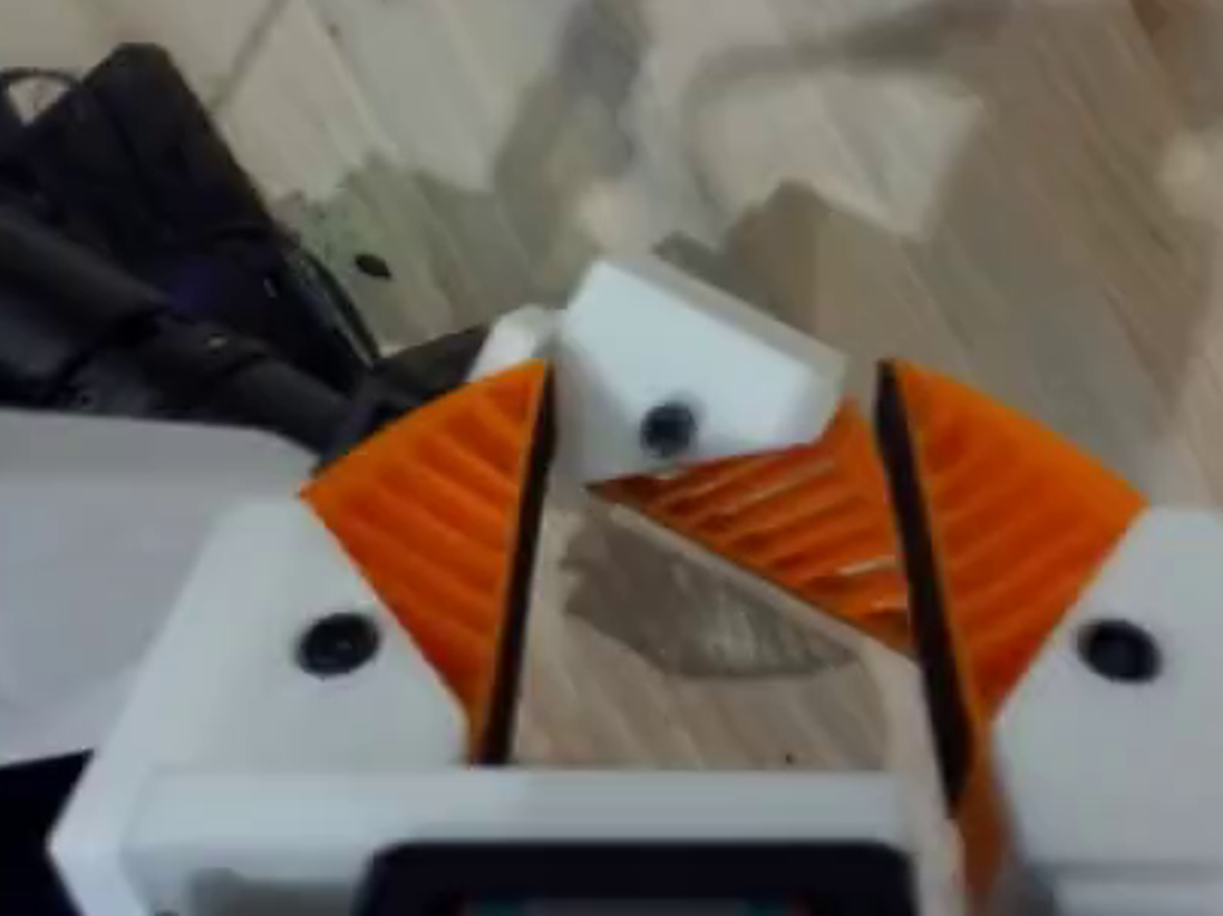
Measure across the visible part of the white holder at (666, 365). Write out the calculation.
Real size ≈ 3.3 cm
Edge pixels: (685, 273), (715, 455)
Size in the image = sqrt((715 - 685)^2 + (455 - 273)^2) = 184 px
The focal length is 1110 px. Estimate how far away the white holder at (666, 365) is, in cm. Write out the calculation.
Depth = focal length * real size / size in the image = 1110 * 3.3 / 184 = 19.9 cm
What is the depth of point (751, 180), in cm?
36.4
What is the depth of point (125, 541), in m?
0.184
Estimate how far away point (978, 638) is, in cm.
12.4
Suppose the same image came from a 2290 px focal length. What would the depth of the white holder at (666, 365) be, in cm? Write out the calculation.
Depth = focal length * real size / size in the image = 2290 * 3.3 / 184 = 41.1 cm
